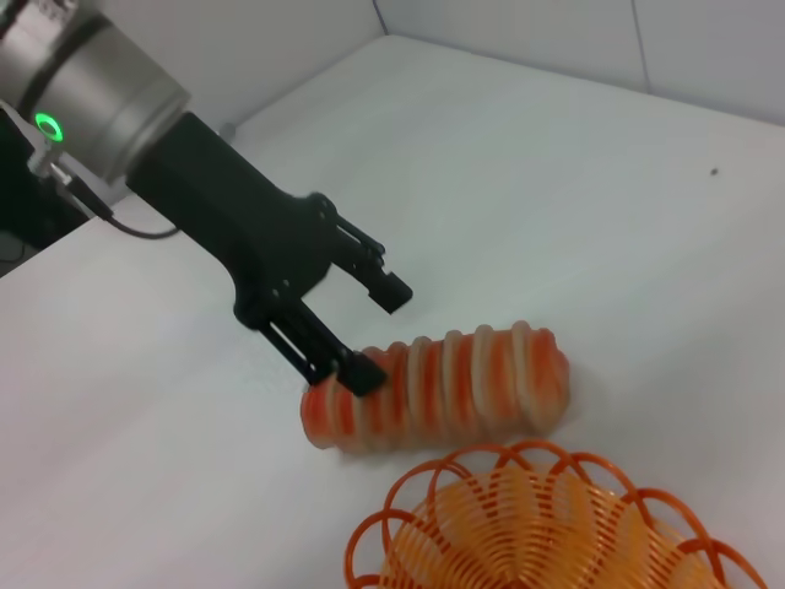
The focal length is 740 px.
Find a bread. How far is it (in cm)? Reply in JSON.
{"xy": [467, 382], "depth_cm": 35.2}
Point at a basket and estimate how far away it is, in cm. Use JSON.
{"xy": [540, 527], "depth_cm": 30.9}
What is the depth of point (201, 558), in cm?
39.3
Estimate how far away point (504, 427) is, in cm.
35.3
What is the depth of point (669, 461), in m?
0.33
